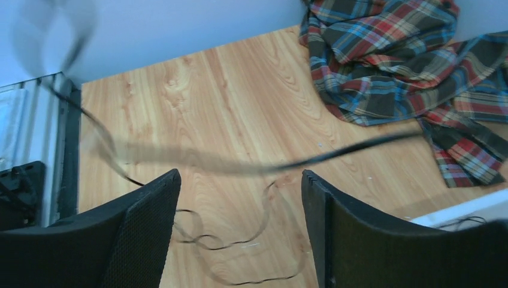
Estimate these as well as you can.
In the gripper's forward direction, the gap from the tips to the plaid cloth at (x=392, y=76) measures 27 cm.
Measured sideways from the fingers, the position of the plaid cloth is 23 cm to the right.
